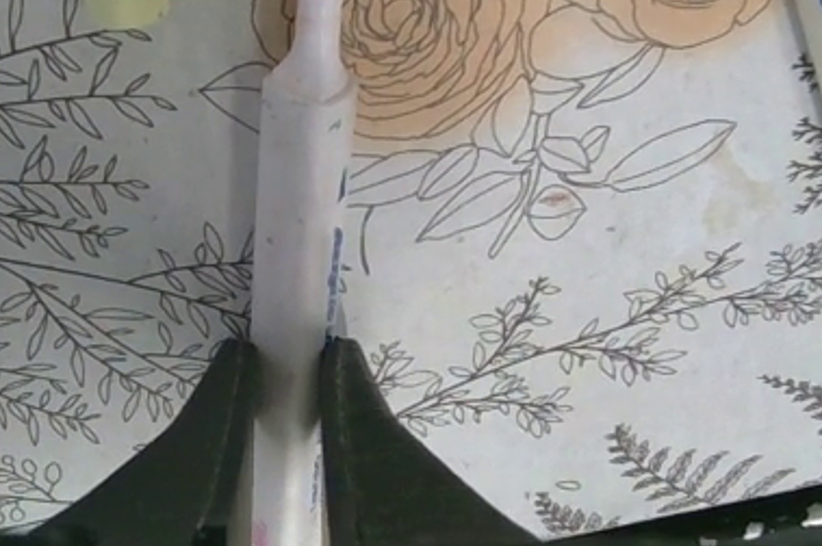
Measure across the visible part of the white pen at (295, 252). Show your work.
Real size ~ 1.2 cm
Endpoints: (254, 249), (338, 256)
Apparent size = sqrt((338 - 254)**2 + (256 - 249)**2) = 84 px
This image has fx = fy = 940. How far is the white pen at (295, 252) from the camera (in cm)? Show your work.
Distance = focal length * real size / apparent size = 940 * 1.2 / 84 = 13.4 cm
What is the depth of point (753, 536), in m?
0.19
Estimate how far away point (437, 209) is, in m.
0.14
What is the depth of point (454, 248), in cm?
14.5
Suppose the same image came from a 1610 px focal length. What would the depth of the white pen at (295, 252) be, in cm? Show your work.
Distance = focal length * real size / apparent size = 1610 * 1.2 / 84 = 23.0 cm
